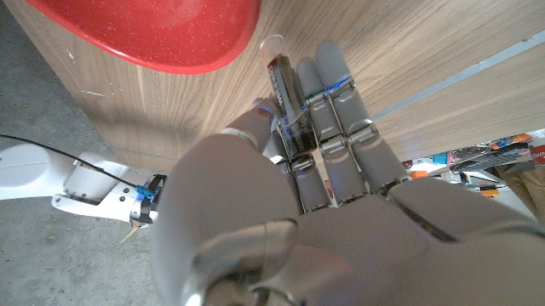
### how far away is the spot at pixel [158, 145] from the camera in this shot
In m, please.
Roughly 0.517 m.

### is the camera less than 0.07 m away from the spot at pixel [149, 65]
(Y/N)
N.

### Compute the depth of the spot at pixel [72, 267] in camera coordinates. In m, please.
Roughly 0.619 m.

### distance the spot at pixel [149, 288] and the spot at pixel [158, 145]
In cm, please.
Roughly 52.9 cm.

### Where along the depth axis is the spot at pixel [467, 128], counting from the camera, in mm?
Roughly 348 mm.

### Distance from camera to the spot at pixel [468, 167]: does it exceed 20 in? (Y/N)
Y.

